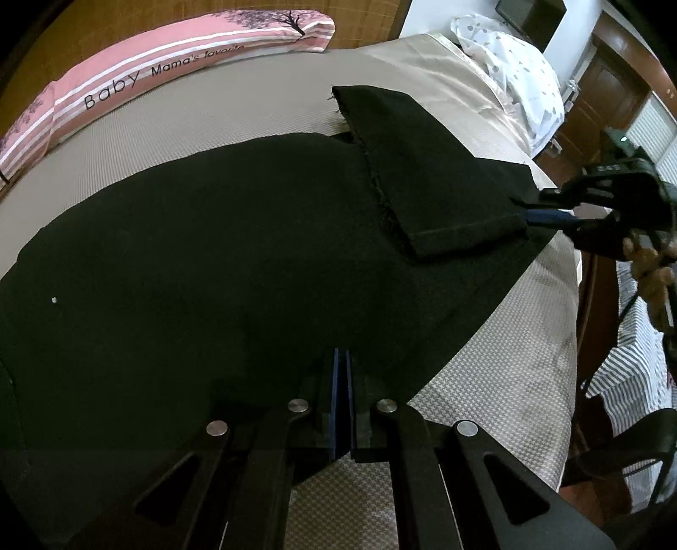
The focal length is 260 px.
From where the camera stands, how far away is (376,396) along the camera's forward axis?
0.084m

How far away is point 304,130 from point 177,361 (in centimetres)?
21.8

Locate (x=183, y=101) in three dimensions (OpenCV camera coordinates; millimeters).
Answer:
(-196, -232, 221)

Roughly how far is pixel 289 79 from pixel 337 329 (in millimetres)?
353

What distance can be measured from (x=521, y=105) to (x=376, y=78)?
618 millimetres

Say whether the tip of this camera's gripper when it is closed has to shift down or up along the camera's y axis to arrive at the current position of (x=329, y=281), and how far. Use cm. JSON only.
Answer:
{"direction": "up", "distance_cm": 3.7}

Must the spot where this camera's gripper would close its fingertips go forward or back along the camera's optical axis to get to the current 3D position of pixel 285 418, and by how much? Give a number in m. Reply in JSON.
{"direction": "back", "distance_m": 0.061}

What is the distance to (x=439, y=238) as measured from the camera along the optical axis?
0.515ft

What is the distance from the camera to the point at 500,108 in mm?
559

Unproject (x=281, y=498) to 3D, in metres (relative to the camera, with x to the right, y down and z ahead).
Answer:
(-0.013, 0.047, 0.043)

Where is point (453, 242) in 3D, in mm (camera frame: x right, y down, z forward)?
(75, -29, 159)

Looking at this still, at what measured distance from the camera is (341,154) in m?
0.180

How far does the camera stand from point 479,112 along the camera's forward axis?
0.467 metres

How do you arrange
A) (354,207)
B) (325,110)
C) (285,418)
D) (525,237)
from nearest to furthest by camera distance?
(285,418) → (354,207) → (525,237) → (325,110)

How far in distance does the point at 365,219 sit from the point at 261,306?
0.273 feet

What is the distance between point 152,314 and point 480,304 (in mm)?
191

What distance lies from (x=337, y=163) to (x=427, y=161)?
2.87 inches

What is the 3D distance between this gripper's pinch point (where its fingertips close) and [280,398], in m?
0.039

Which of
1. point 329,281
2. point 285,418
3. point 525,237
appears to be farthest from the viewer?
point 525,237

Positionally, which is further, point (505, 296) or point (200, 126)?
point (200, 126)

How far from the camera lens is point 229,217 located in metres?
0.135

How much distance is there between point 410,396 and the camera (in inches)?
4.71

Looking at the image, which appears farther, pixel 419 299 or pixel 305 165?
pixel 305 165

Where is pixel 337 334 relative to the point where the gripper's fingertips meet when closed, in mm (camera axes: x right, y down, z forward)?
(-1, -12, -4)

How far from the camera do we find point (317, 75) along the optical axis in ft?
0.970

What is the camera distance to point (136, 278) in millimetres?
104

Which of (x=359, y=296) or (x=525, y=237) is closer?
(x=359, y=296)
